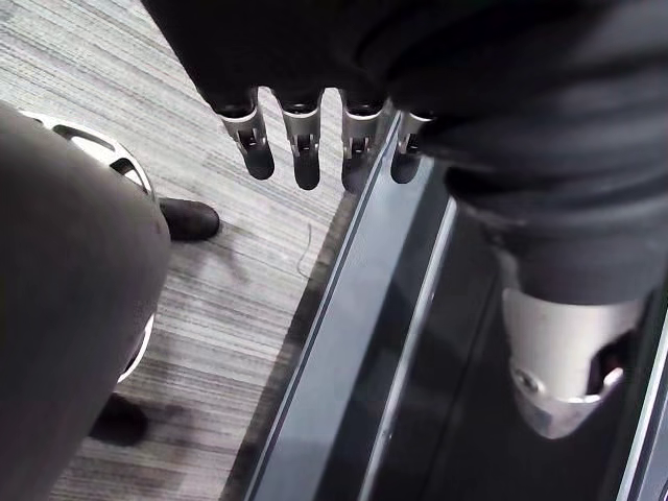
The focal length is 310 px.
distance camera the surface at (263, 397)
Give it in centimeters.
Approximately 62.2 cm.
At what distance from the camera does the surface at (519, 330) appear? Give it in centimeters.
Roughly 8.3 cm from the viewpoint.
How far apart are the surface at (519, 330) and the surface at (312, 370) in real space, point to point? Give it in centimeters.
Just about 46.7 cm.
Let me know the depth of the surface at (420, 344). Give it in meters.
The camera is 0.597 m from the surface at (420, 344).
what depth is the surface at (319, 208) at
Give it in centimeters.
About 65.5 cm.
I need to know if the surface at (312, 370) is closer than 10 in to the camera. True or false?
false
